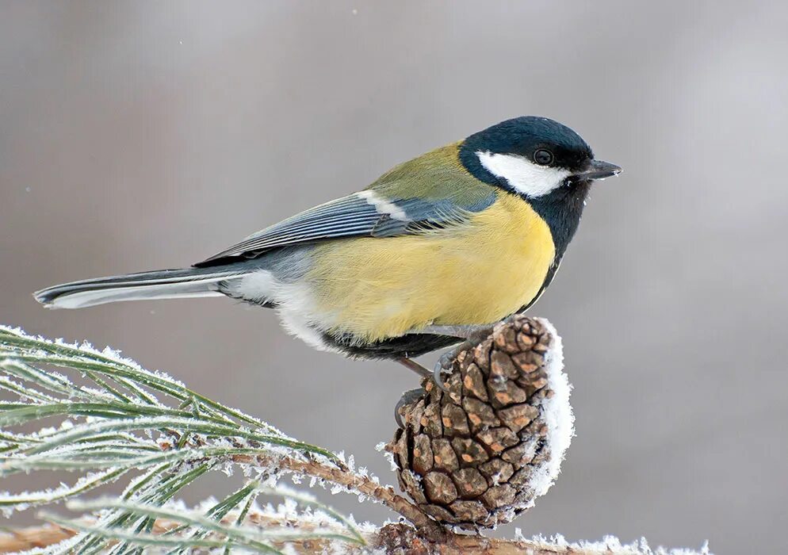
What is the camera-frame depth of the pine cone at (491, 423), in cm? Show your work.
Edge pixels: (401, 491), (563, 356)
Real span parallel to the image plane ≈ 4.8 cm
Apparent span = √((563 − 401)² + (491 − 356)²) = 211 px
Focal length ≈ 12940 px
Distance = focal length × real span / apparent span = 12940 × 4.8 / 211 = 294.4 cm
